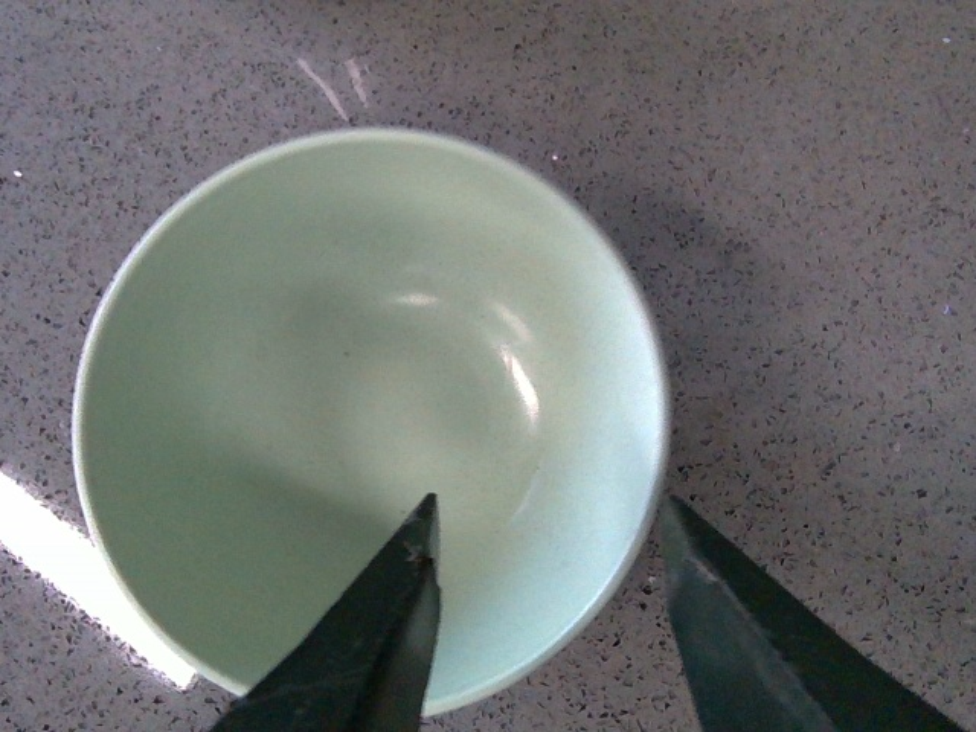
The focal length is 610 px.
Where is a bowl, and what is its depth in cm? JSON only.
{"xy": [374, 319], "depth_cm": 20.1}
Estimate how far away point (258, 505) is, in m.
0.177
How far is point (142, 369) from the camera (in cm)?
14.7
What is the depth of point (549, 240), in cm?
14.7
